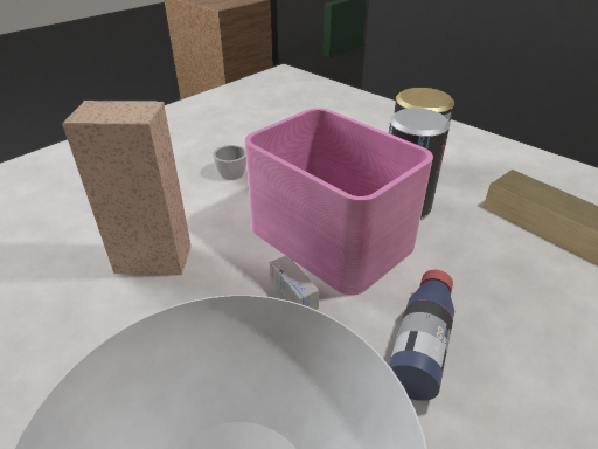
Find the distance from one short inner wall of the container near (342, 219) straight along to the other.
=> 0.16 m
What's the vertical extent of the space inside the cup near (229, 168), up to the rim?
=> 0.03 m
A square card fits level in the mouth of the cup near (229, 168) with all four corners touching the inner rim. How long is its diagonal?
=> 0.04 m
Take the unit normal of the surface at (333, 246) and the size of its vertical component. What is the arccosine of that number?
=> 90°
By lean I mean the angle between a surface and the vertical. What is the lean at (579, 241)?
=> 0°
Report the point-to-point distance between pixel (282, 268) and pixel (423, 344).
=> 0.16 m
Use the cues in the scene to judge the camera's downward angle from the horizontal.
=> 38°
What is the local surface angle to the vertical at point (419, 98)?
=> 90°
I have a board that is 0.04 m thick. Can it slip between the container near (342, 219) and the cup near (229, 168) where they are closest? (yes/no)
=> Yes
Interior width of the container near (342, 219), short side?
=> 0.11 m
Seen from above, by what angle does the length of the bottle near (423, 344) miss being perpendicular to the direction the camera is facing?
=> 67°
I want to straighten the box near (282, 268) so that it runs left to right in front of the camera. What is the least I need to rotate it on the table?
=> 59°
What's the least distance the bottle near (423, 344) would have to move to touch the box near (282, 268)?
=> 0.08 m
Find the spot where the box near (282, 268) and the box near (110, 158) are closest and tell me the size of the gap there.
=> 0.10 m
